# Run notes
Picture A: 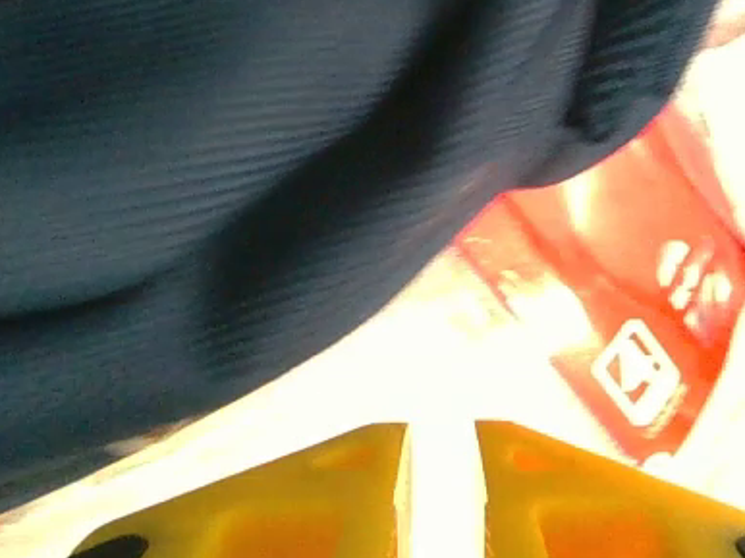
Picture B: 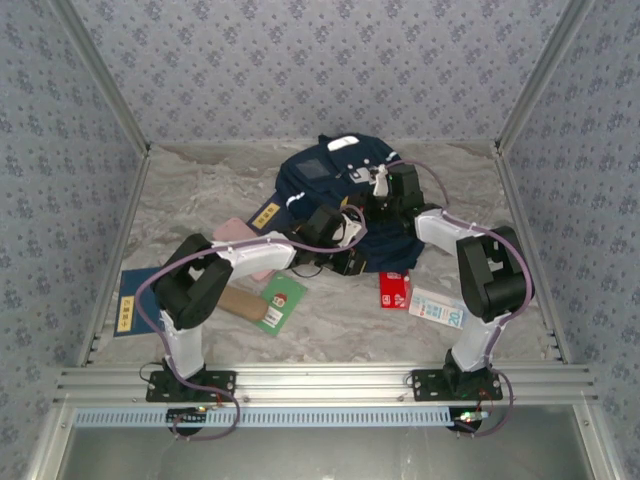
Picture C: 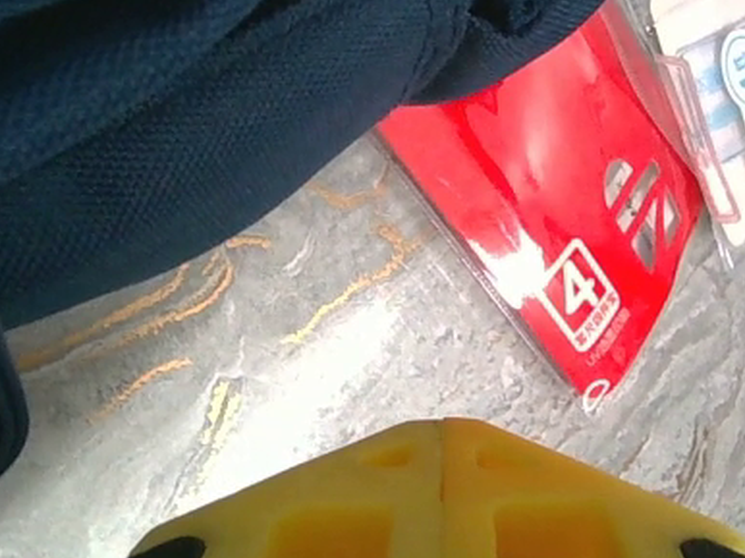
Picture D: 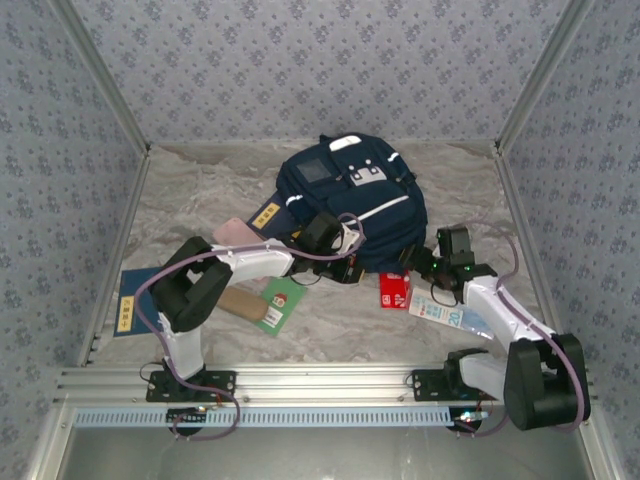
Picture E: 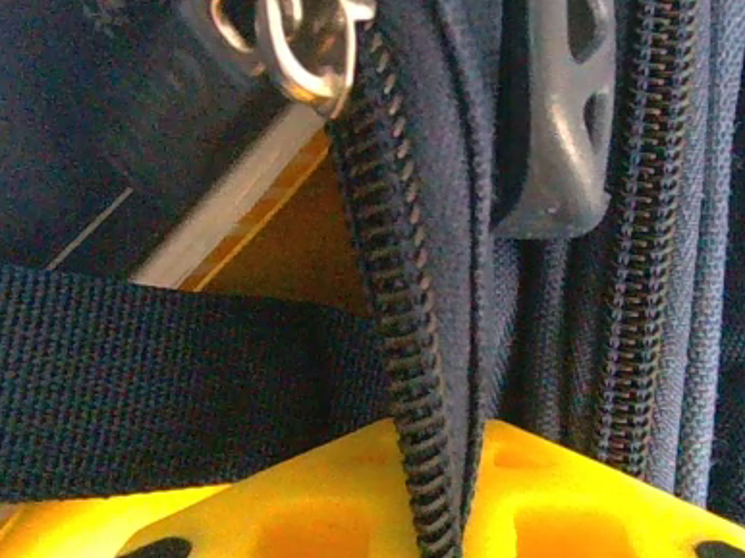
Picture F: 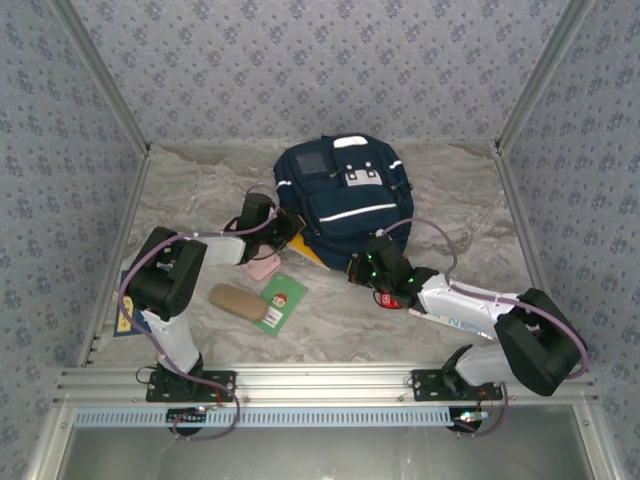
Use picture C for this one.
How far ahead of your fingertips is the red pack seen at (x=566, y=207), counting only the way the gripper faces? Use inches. Around 3.5 inches to go.
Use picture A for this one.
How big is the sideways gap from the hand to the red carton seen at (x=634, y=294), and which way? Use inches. That's 1.9 inches to the right.
